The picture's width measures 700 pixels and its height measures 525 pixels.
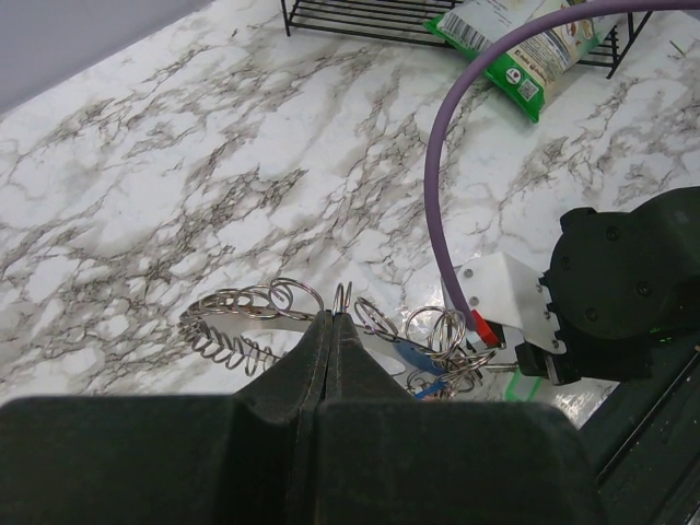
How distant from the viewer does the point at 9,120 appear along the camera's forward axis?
20.93 inches

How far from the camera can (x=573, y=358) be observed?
270mm

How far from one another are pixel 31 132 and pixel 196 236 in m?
0.273

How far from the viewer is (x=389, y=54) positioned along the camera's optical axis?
56.3 centimetres

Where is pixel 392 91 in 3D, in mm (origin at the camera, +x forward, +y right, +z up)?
(536, 49, 222)

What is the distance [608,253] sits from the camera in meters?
0.189

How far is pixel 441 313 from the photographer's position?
40.3 cm

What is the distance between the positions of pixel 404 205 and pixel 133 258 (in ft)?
0.964

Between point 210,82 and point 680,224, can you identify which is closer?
point 680,224

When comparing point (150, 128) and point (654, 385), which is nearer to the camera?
point (654, 385)

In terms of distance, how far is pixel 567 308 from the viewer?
21.0 centimetres

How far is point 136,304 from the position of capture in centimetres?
42.8

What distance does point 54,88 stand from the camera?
1.813ft

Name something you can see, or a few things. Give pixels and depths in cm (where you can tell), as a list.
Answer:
- keyring (246, 310)
- blue key (416, 356): 17.4 cm

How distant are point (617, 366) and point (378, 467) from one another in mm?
306

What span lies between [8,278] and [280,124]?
338mm

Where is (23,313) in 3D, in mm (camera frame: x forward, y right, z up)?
(427, -332, -46)
